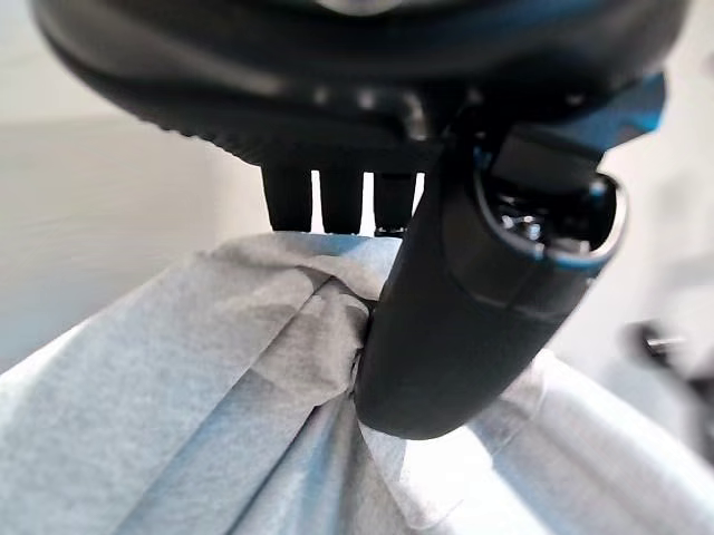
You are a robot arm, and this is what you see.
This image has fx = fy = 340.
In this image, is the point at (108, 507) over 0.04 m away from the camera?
yes

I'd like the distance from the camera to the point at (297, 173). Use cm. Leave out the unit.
10.4

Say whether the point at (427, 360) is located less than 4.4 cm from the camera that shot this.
no

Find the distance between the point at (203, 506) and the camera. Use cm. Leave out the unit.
9.4

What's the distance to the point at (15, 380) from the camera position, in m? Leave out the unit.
0.095

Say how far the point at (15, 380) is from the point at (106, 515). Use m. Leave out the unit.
0.047

